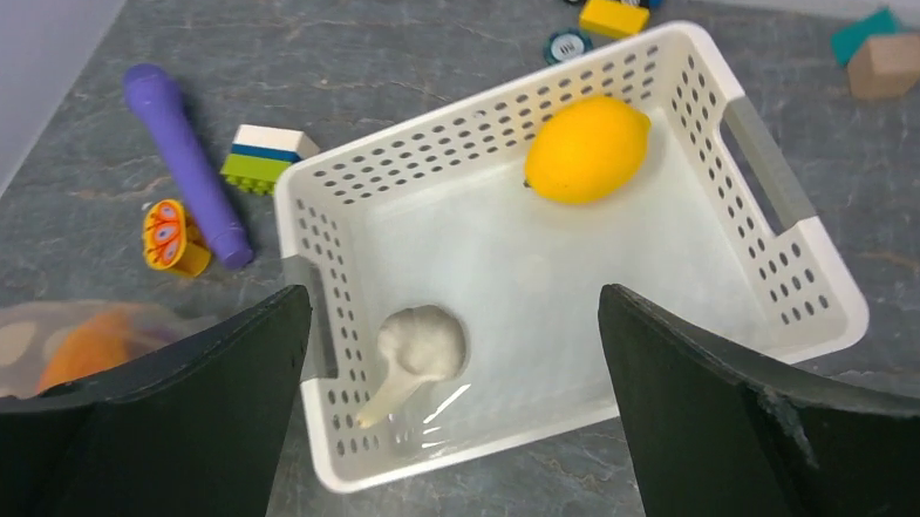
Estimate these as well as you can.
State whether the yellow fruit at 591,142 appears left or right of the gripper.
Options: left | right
right
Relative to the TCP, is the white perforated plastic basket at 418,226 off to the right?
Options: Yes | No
No
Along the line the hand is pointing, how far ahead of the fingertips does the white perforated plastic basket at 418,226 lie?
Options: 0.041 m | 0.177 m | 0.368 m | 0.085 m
0.177 m
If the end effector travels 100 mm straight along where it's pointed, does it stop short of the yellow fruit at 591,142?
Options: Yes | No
Yes
